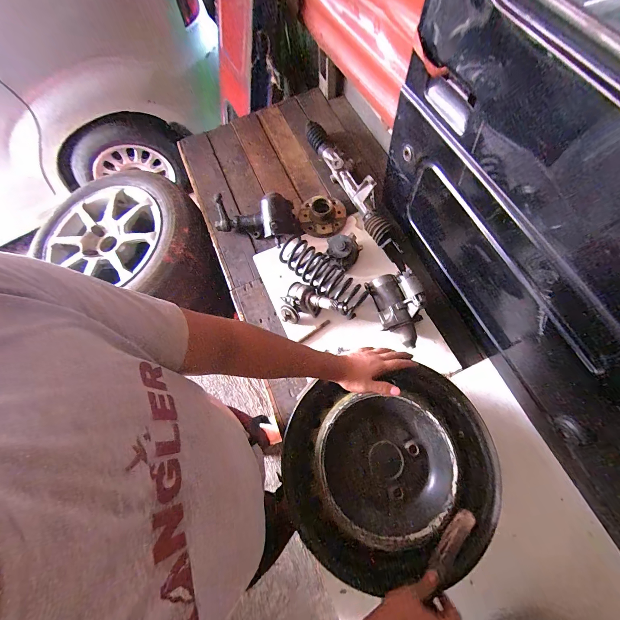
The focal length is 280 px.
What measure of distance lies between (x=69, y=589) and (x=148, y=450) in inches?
3.14

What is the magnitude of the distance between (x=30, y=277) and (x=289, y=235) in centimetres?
65.3

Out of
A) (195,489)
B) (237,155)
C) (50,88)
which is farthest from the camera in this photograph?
(50,88)

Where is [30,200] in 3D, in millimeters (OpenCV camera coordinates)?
(-1513, -593, 1540)

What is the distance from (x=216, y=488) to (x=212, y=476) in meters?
0.013

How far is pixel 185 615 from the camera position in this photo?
19.6 cm

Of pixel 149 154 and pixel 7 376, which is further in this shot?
pixel 149 154

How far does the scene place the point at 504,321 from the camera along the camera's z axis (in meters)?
0.718

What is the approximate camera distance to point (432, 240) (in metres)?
0.767

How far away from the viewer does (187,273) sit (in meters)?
0.863

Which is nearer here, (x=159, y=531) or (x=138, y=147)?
(x=159, y=531)

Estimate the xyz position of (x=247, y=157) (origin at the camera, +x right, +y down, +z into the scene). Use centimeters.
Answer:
(-22.1, -54.0, 100.5)

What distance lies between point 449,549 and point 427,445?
15.0 cm

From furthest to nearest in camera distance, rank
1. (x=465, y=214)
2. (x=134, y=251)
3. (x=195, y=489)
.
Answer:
(x=134, y=251) → (x=465, y=214) → (x=195, y=489)

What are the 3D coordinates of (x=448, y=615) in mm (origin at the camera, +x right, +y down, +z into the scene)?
(193, 427, 396)

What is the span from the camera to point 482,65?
0.425m

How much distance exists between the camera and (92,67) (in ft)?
4.121

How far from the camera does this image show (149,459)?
8.42 inches

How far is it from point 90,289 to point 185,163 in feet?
3.047

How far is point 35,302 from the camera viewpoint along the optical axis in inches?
7.75

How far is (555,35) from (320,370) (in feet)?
1.823

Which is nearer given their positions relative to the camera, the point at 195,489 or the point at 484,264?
the point at 195,489

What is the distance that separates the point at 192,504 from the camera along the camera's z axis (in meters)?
0.249
